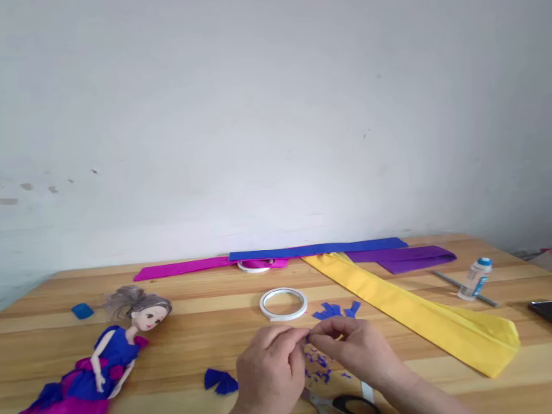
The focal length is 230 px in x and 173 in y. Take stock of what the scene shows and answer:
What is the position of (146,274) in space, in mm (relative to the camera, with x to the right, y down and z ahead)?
(-335, 236, 585)

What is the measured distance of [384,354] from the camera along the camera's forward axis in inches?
8.79

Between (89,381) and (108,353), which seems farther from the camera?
(108,353)

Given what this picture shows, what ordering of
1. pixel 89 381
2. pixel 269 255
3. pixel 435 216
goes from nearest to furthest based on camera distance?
pixel 89 381
pixel 269 255
pixel 435 216

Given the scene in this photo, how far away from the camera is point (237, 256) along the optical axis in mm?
627

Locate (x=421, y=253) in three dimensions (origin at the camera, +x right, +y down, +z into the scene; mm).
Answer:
(372, 159, 574)

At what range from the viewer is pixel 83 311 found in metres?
0.447

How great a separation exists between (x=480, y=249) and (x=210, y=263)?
28.89 inches

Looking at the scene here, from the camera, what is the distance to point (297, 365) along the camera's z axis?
0.786 feet

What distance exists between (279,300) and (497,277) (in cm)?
48.7

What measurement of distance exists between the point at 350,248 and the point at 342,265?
99mm

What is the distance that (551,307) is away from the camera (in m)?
0.373

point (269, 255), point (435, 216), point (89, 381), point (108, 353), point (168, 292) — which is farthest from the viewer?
point (435, 216)

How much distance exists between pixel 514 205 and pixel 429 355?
26.16 inches

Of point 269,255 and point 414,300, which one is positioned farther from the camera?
point 269,255

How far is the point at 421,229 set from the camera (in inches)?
28.04

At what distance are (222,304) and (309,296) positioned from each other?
0.179 metres

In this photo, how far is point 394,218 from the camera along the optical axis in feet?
2.276

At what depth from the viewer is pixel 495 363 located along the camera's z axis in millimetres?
287

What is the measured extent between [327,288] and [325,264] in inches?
3.91

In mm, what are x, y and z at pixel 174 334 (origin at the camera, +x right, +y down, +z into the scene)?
(-175, 292, 372)

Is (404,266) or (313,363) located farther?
(404,266)

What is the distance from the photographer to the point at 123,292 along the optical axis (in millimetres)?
425
